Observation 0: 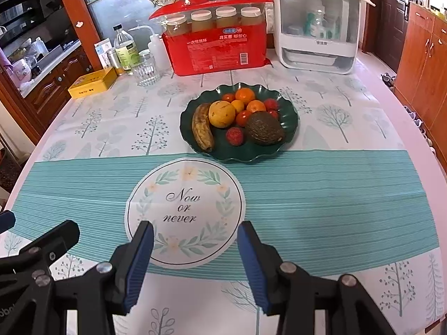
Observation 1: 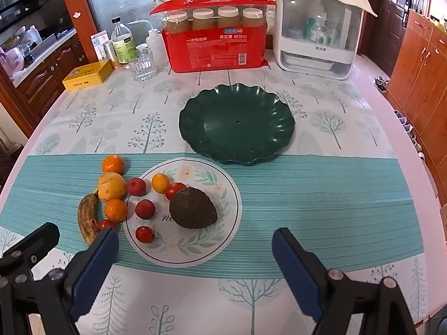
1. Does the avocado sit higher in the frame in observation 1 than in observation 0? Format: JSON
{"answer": "no"}
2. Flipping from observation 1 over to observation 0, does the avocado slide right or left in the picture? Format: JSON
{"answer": "right"}
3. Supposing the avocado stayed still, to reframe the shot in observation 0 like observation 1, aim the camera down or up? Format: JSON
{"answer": "up"}
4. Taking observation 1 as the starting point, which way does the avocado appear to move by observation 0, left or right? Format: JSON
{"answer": "right"}
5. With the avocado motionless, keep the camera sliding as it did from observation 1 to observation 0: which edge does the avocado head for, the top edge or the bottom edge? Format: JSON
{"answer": "the top edge"}
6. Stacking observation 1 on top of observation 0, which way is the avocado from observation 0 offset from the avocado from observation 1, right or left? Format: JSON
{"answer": "right"}
